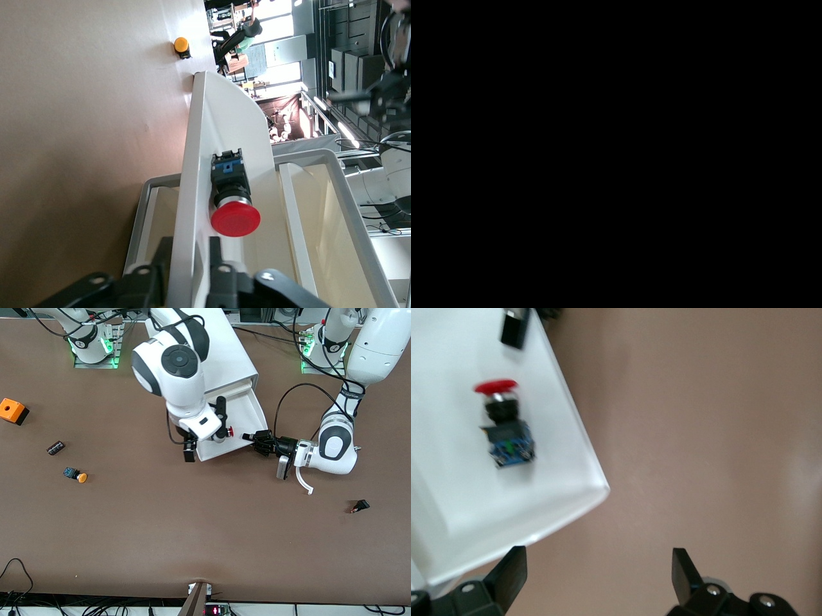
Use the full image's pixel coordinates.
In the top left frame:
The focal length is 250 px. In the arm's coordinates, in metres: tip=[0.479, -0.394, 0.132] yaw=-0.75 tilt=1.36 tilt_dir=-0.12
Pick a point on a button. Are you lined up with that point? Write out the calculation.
Button: pixel (234, 205)
Spot straight below the gripper: (26, 260)
Offset right in the picture ~ 0.023 m
Offset up in the picture ~ 0.036 m
Picture right, in the arm's axes = (cos(yaw), sin(yaw)) = (cos(-0.75), sin(-0.75)) = (0.732, -0.682)
Picture up, in the arm's axes = (-sin(yaw), cos(yaw)) = (0.682, 0.732)
Move = offset right * picture right + offset up * picture up = 0.023 * (0.732, -0.682) + 0.036 * (0.682, 0.732) = (0.041, 0.011) m
Goal = tip + move = (0.479, -0.394) + (0.041, 0.011) = (0.520, -0.383) m
Distance to move = sqrt(0.041**2 + 0.011**2) = 0.042 m
Lined up (within 0.02 m)? 0.042 >= 0.02, so no
